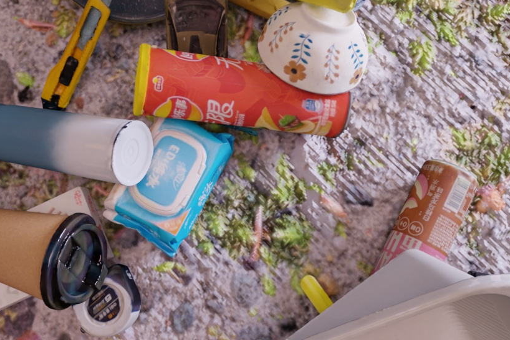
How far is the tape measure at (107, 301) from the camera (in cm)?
59.2
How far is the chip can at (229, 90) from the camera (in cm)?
58.2
